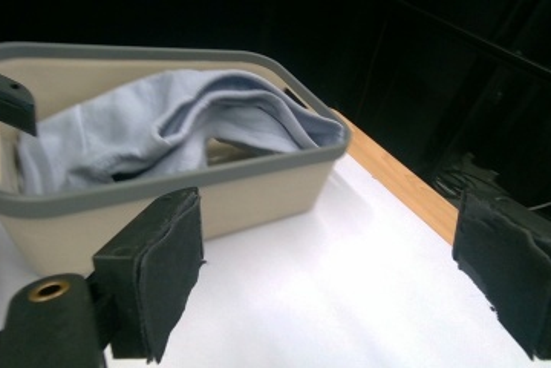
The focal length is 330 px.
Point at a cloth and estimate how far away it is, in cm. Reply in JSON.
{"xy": [166, 126], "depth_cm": 21.9}
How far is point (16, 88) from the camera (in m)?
0.148
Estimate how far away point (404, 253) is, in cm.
33.3
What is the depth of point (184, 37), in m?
1.022
